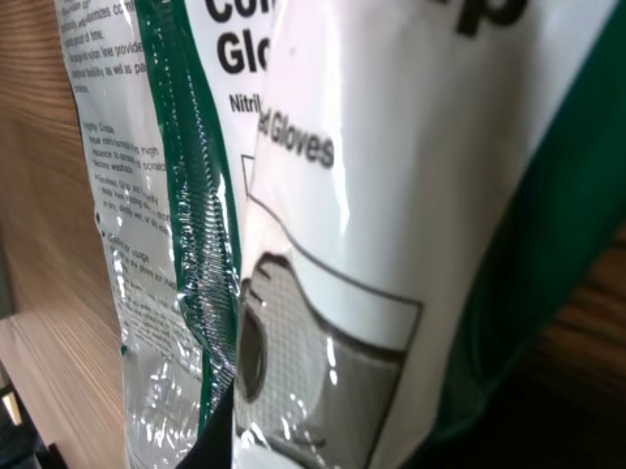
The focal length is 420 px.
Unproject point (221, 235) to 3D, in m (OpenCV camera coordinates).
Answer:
(-0.019, 0.000, 0.086)

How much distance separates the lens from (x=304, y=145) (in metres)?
0.04

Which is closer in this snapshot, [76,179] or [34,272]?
[76,179]

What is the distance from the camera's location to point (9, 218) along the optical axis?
27.0 cm

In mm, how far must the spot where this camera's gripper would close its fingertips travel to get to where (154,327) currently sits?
43

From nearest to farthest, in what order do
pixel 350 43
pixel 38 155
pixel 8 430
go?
pixel 350 43 < pixel 38 155 < pixel 8 430

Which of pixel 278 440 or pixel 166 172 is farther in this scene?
pixel 166 172

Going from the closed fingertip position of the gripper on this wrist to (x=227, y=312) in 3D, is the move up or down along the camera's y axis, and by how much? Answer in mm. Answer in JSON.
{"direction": "up", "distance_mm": 17}

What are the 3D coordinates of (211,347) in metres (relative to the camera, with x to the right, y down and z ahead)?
(-0.025, 0.028, 0.101)

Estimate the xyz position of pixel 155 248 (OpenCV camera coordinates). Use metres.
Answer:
(-0.040, 0.003, 0.104)

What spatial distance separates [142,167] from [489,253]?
0.261 ft

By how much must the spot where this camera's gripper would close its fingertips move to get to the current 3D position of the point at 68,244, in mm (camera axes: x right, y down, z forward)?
(-108, -30, 97)

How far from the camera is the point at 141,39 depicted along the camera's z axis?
0.08 metres

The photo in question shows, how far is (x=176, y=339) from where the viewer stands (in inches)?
4.38

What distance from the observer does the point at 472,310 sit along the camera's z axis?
0.05m

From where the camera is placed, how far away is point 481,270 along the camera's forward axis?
46 mm

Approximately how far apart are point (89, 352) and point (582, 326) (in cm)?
22.9

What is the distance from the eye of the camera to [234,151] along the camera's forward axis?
7.6 centimetres

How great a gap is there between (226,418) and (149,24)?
0.239ft

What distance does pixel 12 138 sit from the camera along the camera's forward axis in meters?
0.21

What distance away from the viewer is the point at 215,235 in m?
0.09

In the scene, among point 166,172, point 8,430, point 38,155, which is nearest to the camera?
point 166,172

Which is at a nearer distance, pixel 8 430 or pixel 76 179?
pixel 76 179

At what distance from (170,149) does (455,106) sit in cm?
6.4

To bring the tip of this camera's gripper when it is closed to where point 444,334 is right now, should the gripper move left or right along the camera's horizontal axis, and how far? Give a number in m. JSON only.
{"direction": "right", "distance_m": 0.023}

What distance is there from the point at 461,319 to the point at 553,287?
0.01 m
